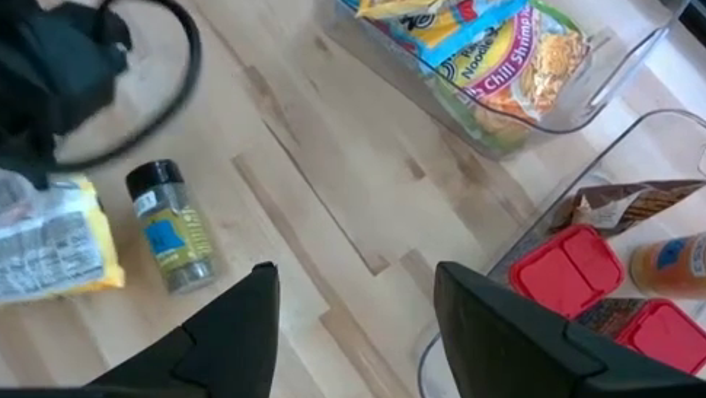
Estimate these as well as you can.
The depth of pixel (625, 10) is 45 cm.
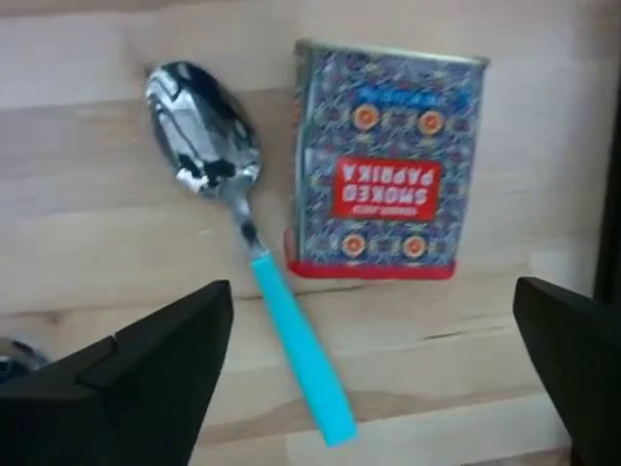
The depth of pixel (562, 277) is 21 cm.
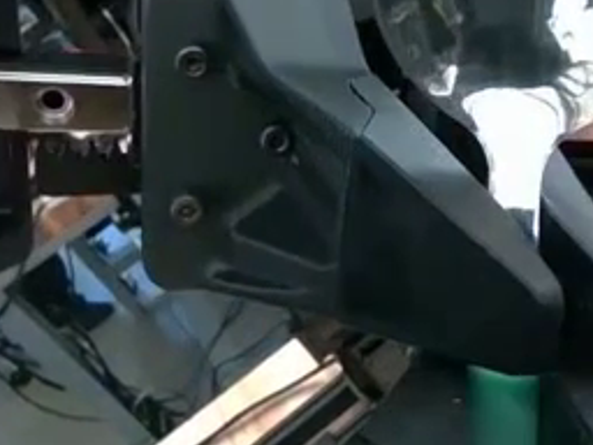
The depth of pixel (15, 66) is 13 cm.
